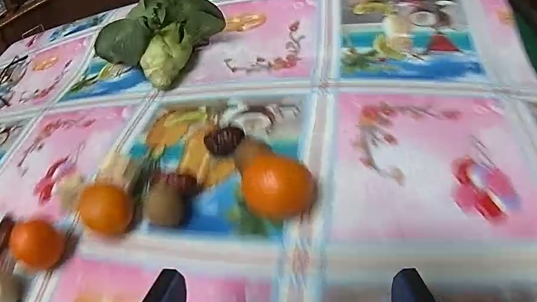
Q: Tell me if the orange at pixel (276, 183) would slide into a 6 cm opening without touching the sides. Return JSON.
A: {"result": true}
Q: What distance is the orange at pixel (276, 183) from the camera at? Answer in centimetres. Return JSON.
A: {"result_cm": 16.4}
